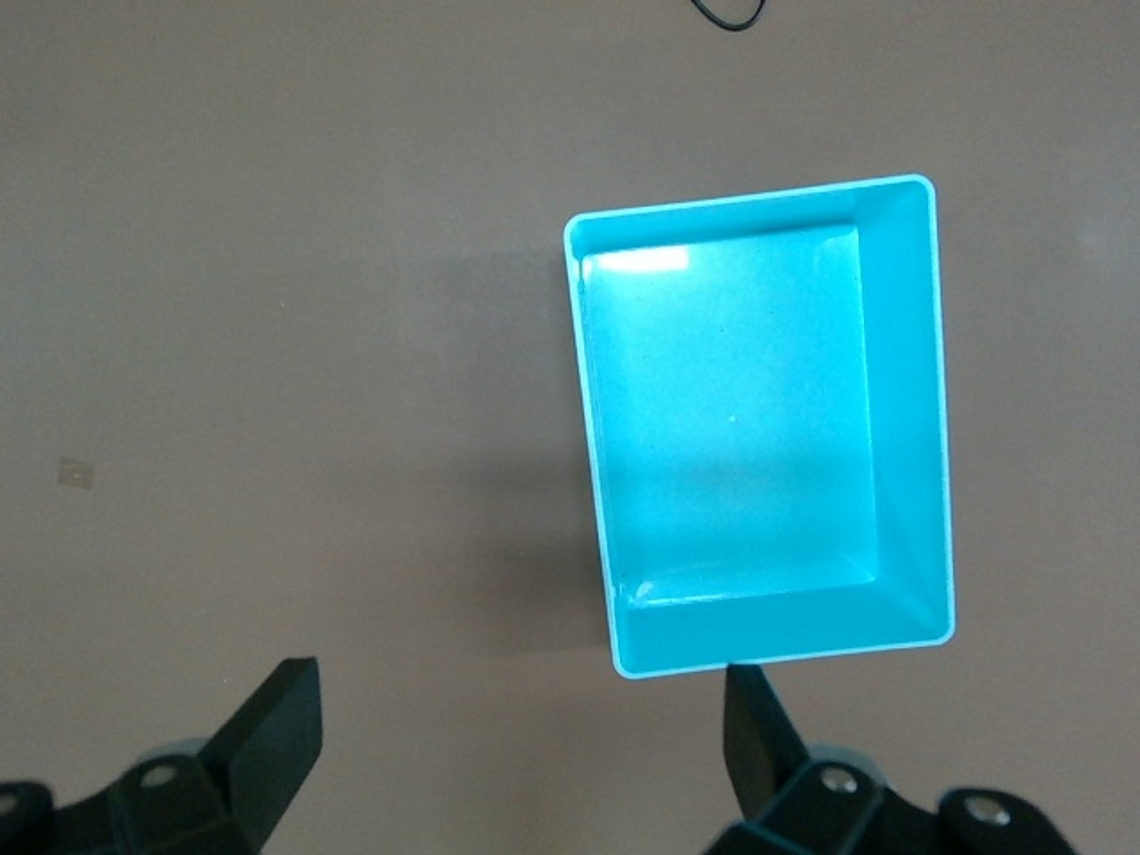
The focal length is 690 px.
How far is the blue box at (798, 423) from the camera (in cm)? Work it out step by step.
True size ≈ 25.8 cm
Opposite edges: (590, 448), (944, 407)
Size in the image = √((944 − 590)² + (448 − 407)²) = 356 px
Depth = focal length × true size ÷ size in the image = 690 × 25.8 ÷ 356 = 50.0 cm
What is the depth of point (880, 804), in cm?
10.0
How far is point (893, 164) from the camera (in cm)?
53.4
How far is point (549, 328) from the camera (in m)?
0.551
